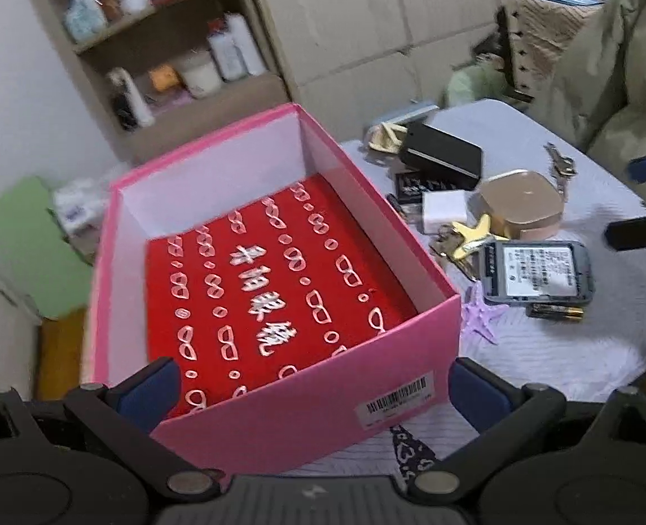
The point at (385,235) appears at a camera distance of 0.300m.
In this photo, of the point at (325,101) and the point at (313,524), the one closer to the camera is the point at (313,524).
Of the point at (344,450) and the point at (39,410), the one nearer the lens is the point at (39,410).
Given the point at (571,422) and the point at (364,435), the farther one from the lens is the point at (364,435).
From the point at (385,235) to the point at (344,450) it is 0.153m.
